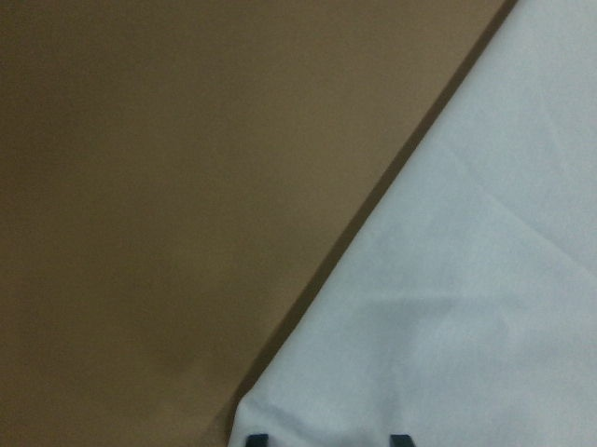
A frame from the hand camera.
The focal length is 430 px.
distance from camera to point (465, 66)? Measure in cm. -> Relative to the camera, point (465, 66) sits at a depth of 18.7 cm.
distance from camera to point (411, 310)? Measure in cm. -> Relative to the camera, point (411, 310) sits at a depth of 17.7 cm.
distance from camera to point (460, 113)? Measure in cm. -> Relative to the camera, point (460, 113) sits at a depth of 18.4 cm.
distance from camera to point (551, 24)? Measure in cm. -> Relative to the camera, point (551, 24) sits at a depth of 19.5 cm.
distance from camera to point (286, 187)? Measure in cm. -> Relative to the camera, point (286, 187) sits at a depth of 17.0 cm.
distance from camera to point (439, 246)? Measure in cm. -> Relative to the camera, point (439, 246) sits at a depth of 18.0 cm.
